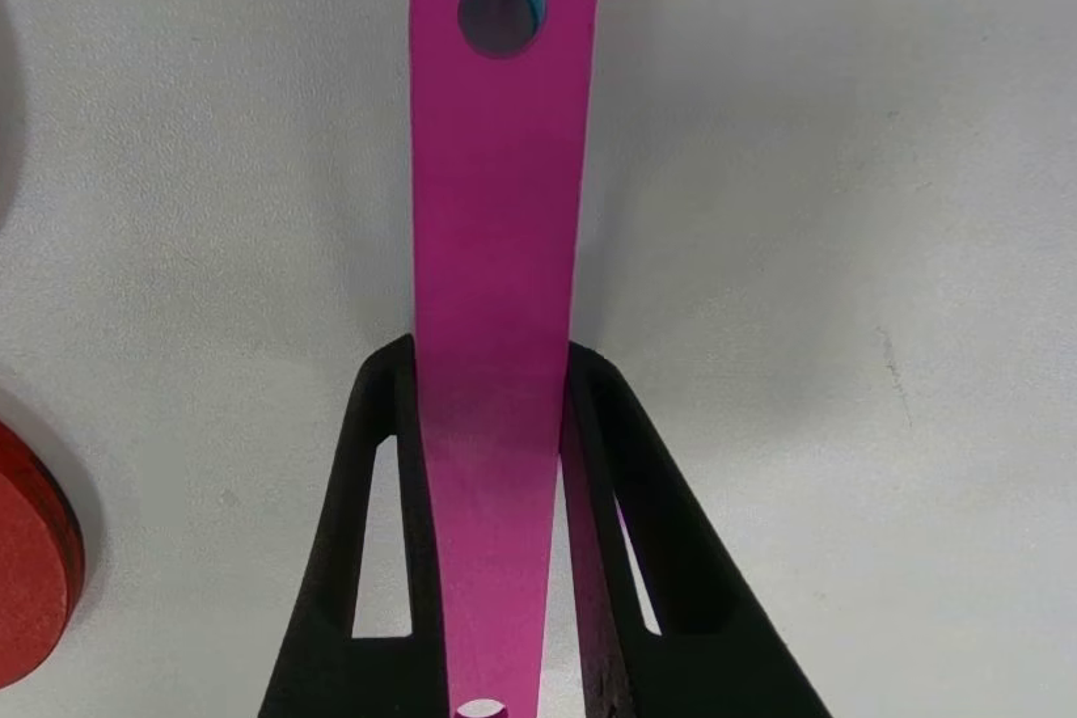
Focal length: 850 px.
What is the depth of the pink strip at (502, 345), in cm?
10.5
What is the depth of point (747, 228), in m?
0.114
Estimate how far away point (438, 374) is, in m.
0.106
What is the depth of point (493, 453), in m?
0.112
